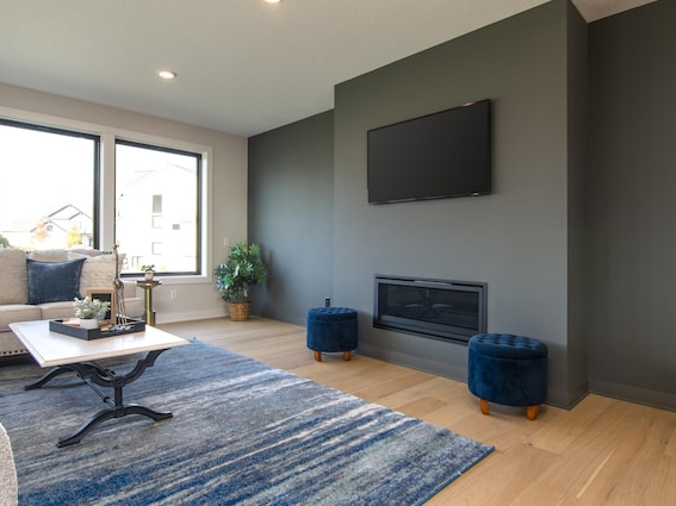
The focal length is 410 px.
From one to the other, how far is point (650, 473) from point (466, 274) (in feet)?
5.16

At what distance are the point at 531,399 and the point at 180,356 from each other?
2868 millimetres

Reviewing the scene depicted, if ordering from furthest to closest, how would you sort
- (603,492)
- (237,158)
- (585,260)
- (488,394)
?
(237,158)
(585,260)
(488,394)
(603,492)

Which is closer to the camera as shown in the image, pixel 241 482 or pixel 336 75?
pixel 241 482

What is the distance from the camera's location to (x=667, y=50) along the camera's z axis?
8.39 ft

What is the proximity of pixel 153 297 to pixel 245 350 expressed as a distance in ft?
6.82

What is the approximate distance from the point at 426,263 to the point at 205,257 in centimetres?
360

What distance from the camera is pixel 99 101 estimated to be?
4775 mm

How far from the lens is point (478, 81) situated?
119 inches

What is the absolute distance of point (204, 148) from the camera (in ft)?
18.9

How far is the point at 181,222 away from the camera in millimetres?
5810

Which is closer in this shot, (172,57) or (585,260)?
(585,260)

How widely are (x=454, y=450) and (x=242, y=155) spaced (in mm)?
5276

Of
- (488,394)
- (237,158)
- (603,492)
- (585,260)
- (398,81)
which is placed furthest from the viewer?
(237,158)

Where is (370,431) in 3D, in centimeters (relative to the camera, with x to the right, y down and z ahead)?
(17, 96, 219)

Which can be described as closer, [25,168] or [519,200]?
[519,200]

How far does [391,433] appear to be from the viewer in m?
2.16

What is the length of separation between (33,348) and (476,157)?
2988 millimetres

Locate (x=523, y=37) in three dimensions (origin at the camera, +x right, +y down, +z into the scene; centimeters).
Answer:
(128, -148, 277)

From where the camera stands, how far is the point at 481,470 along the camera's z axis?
1817 mm

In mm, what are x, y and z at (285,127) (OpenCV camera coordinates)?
(-707, -1696, 5565)

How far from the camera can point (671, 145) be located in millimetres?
2546

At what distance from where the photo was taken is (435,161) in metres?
3.22
